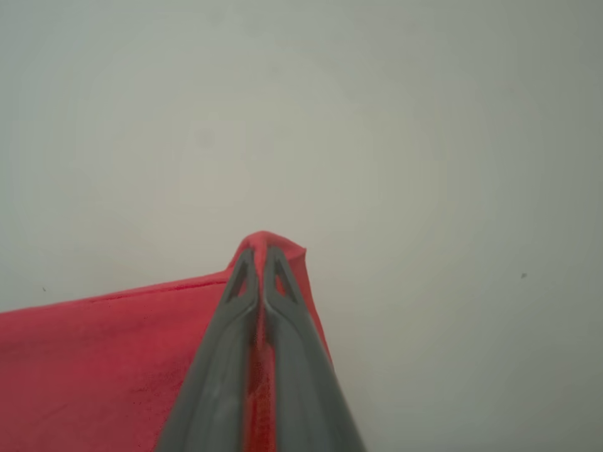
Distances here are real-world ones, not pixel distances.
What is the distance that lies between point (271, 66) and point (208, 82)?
0.269 ft

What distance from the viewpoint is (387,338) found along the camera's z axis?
1.237ft

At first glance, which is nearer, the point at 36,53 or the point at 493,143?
the point at 493,143

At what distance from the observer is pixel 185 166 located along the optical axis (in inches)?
15.65

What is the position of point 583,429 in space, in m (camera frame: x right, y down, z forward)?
(0.368, 0.264, 0.387)

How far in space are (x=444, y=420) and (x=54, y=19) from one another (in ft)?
2.418

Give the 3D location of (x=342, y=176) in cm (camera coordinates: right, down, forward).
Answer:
(4.6, -5.6, 35.7)

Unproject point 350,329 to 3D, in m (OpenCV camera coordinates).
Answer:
(0.061, 0.128, 0.377)

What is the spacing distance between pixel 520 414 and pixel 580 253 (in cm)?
21.6

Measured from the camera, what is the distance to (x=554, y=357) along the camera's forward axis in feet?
1.212

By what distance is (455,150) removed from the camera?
1.127ft

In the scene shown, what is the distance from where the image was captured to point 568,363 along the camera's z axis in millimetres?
370

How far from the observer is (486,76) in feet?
1.168

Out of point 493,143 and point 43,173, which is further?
point 43,173

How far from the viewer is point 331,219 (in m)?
0.356

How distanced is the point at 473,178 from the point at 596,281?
18.5cm

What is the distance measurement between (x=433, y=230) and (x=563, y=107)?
181mm

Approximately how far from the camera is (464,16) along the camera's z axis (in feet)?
1.154

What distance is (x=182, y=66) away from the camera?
1.301 ft

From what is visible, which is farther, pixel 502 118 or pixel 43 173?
pixel 43 173

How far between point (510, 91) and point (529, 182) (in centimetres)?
10.1
